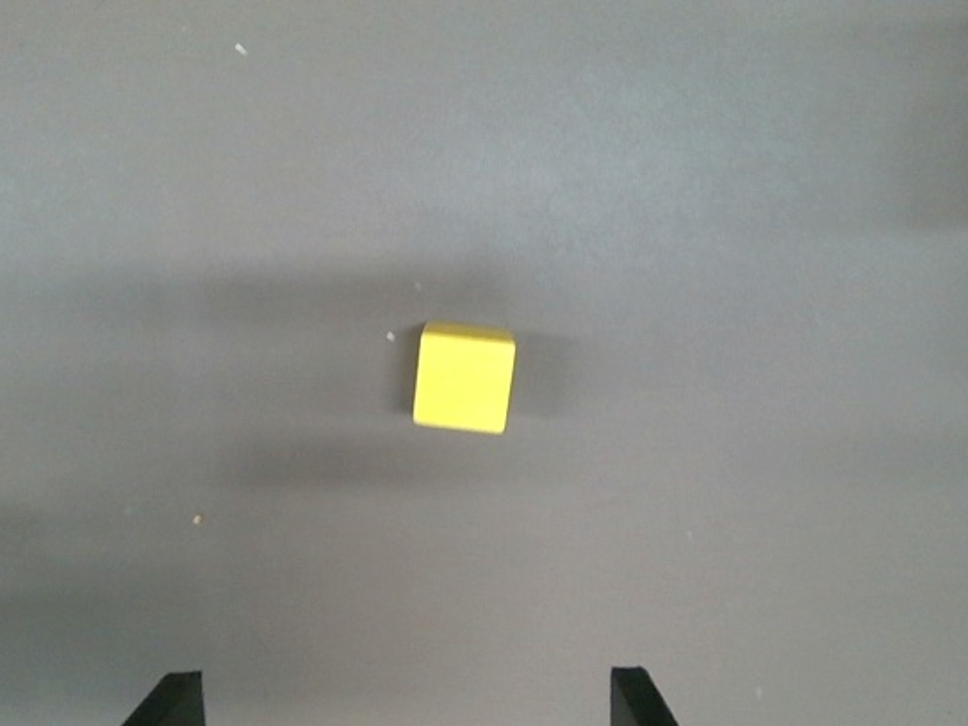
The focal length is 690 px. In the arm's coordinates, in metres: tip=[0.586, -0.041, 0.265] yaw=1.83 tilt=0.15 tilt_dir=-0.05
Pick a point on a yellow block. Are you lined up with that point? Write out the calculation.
Yellow block: pixel (462, 391)
Where the gripper would land: (450, 416)
Offset right in the picture ≈ 0.008 m
Offset up in the picture ≈ 0.026 m
Picture right, in the arm's axes = (cos(yaw), sin(yaw)) = (cos(1.83), sin(1.83)) = (-0.256, 0.967)
Picture up, in the arm's axes = (-sin(yaw), cos(yaw)) = (-0.967, -0.256)
Move = offset right × picture right + offset up × picture up = 0.008 × (-0.256, 0.967) + 0.026 × (-0.967, -0.256) = (-0.027, 0.001) m
Goal = tip + move = (0.586, -0.041) + (-0.027, 0.001) = (0.559, -0.040) m
Length of the move = √((-0.027)² + 0.001²) = 0.027 m
Lined up (within 0.02 m)? 0.027 ≥ 0.02, so no
